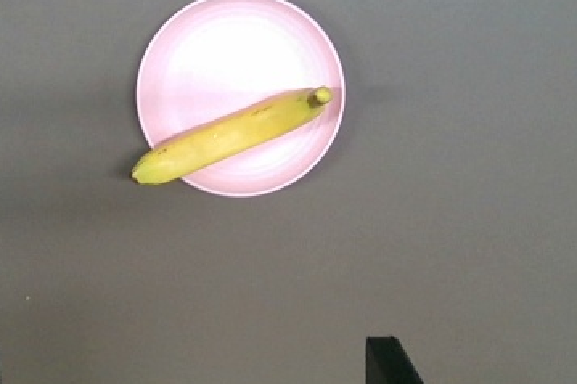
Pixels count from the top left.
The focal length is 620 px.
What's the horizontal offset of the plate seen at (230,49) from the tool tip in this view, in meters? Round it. Approximately 0.02m right.
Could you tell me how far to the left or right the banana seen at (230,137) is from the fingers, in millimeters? Estimate: 21mm right.
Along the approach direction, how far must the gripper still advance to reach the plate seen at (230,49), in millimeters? About 439mm.
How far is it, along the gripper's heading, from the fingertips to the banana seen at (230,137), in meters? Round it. Estimated 0.41m.
